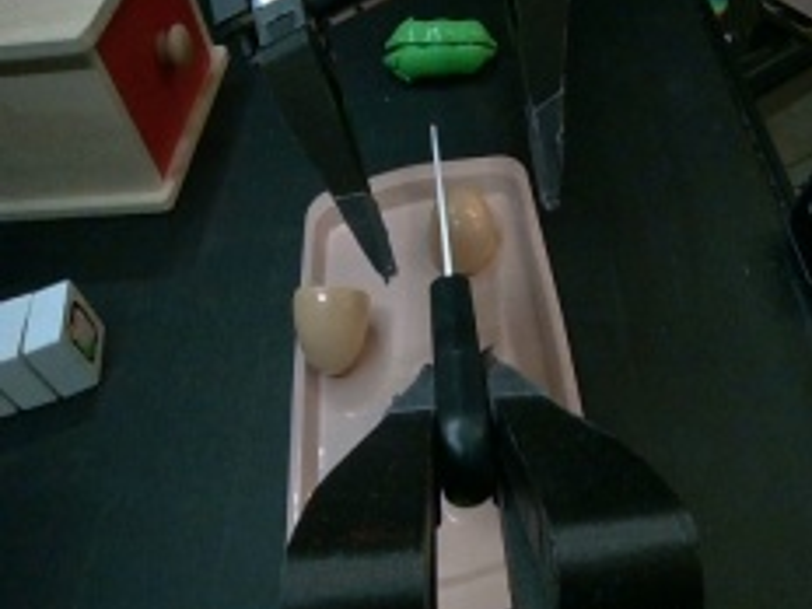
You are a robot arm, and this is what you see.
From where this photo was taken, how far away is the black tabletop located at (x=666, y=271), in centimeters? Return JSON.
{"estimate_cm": 31.5}
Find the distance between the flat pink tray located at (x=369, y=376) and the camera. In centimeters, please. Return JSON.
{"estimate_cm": 30.6}
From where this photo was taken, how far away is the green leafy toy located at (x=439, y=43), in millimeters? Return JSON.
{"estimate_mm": 408}
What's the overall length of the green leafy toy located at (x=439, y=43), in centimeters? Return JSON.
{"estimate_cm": 8.2}
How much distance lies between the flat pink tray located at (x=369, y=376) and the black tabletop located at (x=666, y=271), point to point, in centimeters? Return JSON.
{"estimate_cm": 17.5}
